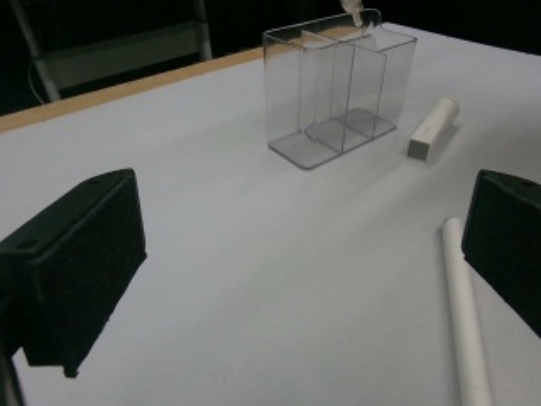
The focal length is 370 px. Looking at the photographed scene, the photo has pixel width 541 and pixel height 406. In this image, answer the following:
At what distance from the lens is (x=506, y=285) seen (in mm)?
87

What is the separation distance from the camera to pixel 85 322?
67mm

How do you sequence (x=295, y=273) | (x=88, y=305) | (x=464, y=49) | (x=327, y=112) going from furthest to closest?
1. (x=464, y=49)
2. (x=327, y=112)
3. (x=295, y=273)
4. (x=88, y=305)

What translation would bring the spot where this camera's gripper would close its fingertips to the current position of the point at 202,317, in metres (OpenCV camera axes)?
(-0.045, 0.069, 0.100)

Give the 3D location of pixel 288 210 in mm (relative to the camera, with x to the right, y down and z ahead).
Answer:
(13, 6, 278)

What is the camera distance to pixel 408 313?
204 millimetres

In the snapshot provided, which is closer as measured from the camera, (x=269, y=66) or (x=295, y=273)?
(x=295, y=273)

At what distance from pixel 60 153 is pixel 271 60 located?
8.81 inches

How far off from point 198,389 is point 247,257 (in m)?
0.087

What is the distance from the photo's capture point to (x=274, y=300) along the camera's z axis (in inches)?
8.45

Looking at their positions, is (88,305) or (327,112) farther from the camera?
(327,112)

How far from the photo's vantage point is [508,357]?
0.181m

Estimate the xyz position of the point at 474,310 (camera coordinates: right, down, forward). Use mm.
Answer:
(109, 57, 193)

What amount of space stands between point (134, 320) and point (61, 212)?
159 mm

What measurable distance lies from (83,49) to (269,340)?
1863 millimetres

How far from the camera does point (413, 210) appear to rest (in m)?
0.272

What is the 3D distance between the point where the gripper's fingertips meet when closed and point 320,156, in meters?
0.219

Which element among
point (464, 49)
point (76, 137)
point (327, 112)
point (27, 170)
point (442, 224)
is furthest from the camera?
point (464, 49)

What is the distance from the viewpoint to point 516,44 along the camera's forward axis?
26.85 inches

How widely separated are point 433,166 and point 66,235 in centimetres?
31.1

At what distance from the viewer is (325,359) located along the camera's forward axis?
18.6 centimetres

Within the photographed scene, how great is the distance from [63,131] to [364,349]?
369 mm

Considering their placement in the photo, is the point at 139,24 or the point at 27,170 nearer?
the point at 27,170

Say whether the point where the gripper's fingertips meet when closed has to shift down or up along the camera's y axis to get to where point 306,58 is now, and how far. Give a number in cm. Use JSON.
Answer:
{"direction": "up", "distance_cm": 9.8}

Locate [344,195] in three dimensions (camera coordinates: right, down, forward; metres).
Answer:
(0.058, -0.006, 0.290)

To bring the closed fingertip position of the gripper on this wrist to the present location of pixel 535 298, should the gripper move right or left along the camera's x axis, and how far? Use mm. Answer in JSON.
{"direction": "right", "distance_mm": 51}

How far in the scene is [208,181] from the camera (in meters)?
0.310
